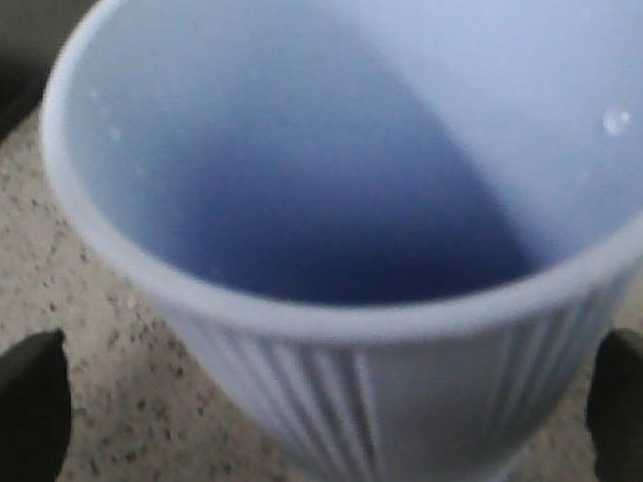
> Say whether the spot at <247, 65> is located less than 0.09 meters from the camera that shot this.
No.
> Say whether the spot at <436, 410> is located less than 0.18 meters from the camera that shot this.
Yes.
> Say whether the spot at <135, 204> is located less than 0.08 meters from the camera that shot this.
No.
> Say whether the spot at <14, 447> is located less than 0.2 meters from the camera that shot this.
Yes.
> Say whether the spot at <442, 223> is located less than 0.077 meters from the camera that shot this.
No.
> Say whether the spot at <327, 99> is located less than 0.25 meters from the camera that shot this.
Yes.
